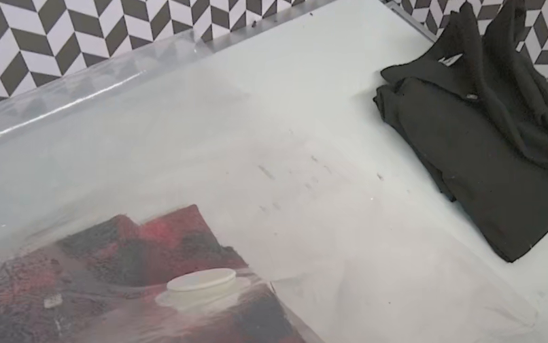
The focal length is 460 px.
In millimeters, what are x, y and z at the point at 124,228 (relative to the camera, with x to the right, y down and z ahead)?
(-123, 48, 392)

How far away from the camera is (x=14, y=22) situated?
443 mm

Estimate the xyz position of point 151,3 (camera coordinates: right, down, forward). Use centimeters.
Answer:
(-12.1, -15.4, 51.4)

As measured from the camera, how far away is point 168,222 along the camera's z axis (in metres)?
0.39

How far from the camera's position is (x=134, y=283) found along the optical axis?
35.3 centimetres

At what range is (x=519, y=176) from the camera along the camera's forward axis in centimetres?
43.5

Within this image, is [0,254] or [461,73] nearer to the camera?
[0,254]

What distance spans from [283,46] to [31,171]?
302 mm

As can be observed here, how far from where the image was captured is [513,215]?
0.43 m

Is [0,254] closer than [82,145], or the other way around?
[0,254]

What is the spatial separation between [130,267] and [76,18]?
0.24 m

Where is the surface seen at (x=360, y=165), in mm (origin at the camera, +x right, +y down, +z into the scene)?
(91, -3, 470)

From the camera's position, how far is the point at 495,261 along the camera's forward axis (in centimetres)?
41.9

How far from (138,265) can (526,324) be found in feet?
1.12

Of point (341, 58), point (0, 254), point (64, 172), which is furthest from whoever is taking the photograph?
point (341, 58)

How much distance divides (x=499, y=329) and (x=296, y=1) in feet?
1.49

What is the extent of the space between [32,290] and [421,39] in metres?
0.52

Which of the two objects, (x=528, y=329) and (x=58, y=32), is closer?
(x=528, y=329)

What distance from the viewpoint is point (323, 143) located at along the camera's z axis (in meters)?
0.48

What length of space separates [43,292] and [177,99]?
0.23 metres

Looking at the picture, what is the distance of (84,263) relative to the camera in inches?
14.39

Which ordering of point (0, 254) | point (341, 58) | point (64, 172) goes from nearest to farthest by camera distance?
point (0, 254) → point (64, 172) → point (341, 58)

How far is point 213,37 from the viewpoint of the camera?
0.59m
